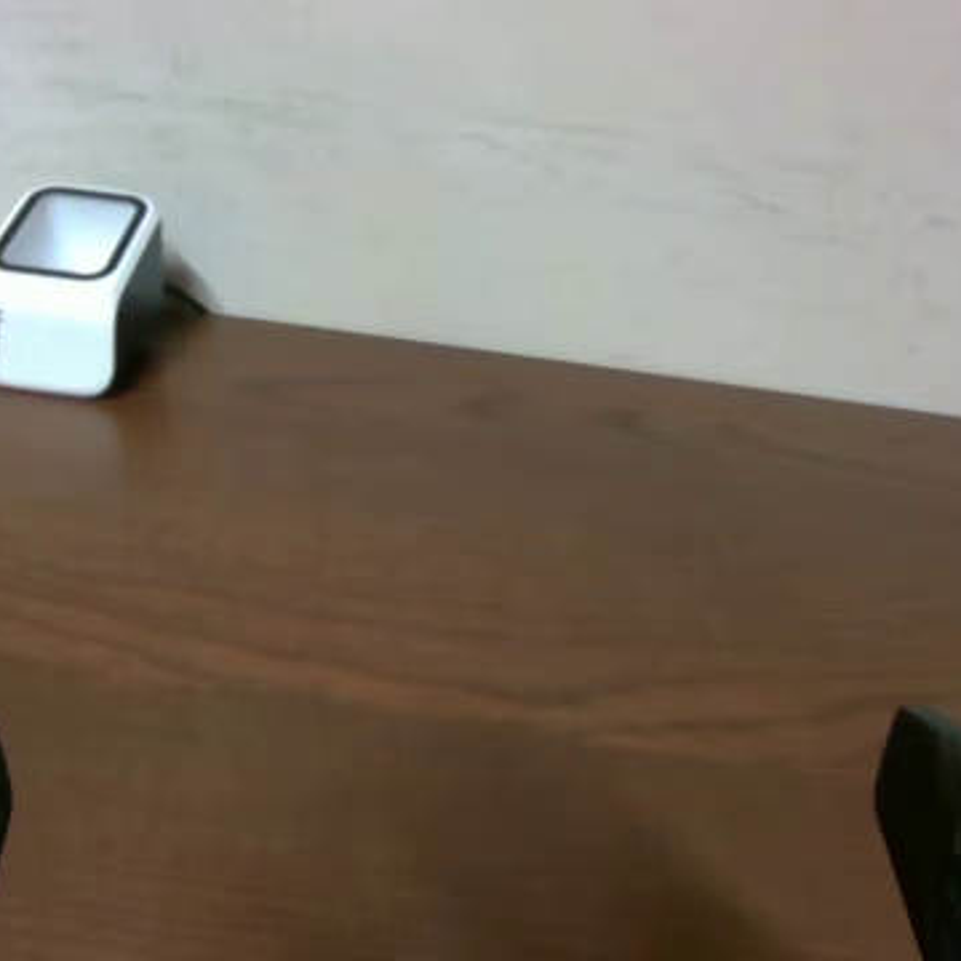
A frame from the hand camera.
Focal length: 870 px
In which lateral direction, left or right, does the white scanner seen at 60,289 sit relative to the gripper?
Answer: left
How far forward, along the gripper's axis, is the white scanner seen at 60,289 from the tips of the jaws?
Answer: 38.0 centimetres
